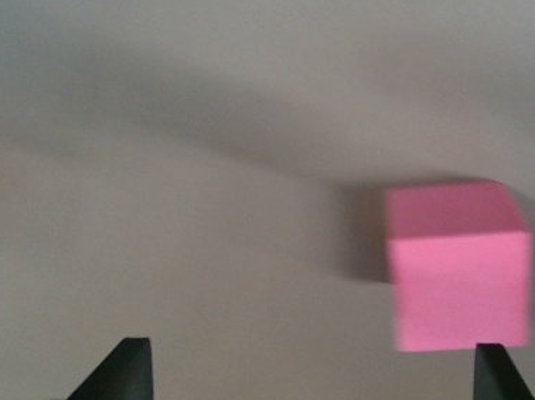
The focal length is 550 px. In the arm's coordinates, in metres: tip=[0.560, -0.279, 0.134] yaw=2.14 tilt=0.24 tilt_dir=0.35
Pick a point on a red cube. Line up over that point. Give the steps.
Red cube: pixel (457, 263)
Where the gripper would land: (342, 195)
Error right in the picture ≈ 0.054 m
Error up in the picture ≈ -0.008 m
Picture right, in the arm's axes = (cos(yaw), sin(yaw)) = (cos(2.14), sin(2.14)) = (-0.539, 0.842)
Picture up, in the arm's axes = (-sin(yaw), cos(yaw)) = (-0.842, -0.539)
Move = error right × picture right + error up × picture up = 0.054 × (-0.539, 0.842) + (-0.008) × (-0.842, -0.539) = (-0.022, 0.050) m
Goal = tip + move = (0.560, -0.279) + (-0.022, 0.050) = (0.538, -0.229) m
Length of the move = √((-0.022)² + 0.050²) = 0.055 m
Lined up before the move (within 0.02 m)? 0.055 ≥ 0.02, so no
